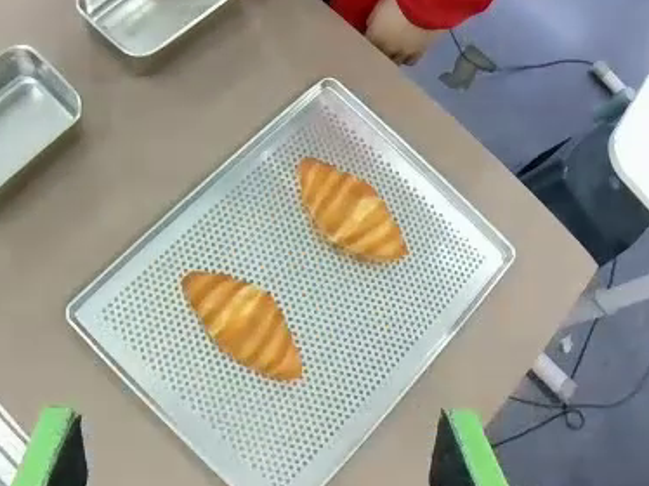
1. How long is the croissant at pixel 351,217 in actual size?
Around 14 centimetres long.
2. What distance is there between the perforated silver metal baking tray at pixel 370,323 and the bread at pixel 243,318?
They're about 15 centimetres apart.
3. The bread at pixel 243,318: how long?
Around 12 centimetres long.
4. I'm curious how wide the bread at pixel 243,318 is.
7 centimetres wide.
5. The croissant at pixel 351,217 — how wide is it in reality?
It's about 7 centimetres across.
